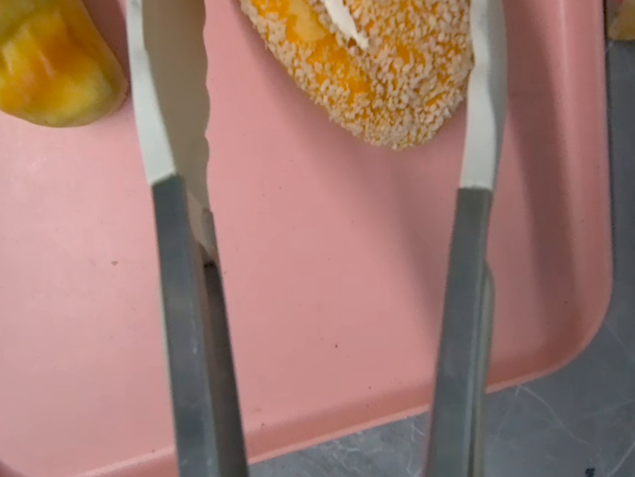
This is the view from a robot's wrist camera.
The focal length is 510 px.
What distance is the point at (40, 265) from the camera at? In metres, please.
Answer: Depth: 0.187 metres.
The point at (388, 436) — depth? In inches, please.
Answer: Roughly 9.0 inches.
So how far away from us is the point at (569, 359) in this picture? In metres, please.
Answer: Somewhere near 0.207 metres.
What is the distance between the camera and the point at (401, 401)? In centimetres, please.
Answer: Maybe 21.3 centimetres.
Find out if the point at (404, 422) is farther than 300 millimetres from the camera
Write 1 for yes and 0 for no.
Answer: 0
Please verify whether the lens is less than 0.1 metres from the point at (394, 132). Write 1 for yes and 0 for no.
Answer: 0
